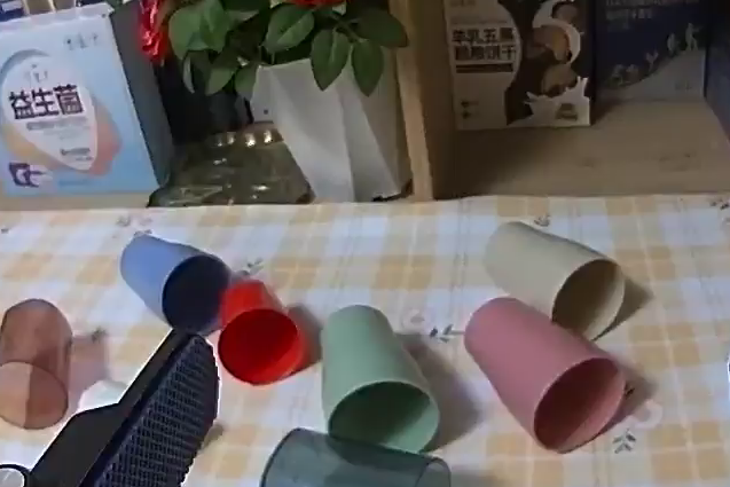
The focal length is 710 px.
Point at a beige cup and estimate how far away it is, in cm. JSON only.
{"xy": [578, 288], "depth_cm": 53.2}
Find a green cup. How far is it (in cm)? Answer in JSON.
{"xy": [393, 417], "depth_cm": 44.9}
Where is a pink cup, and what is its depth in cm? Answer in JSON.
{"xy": [578, 401], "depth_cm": 44.5}
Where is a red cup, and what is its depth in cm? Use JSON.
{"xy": [259, 339], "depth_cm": 50.7}
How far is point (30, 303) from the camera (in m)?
0.497
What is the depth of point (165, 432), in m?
0.092
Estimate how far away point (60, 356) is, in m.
0.463
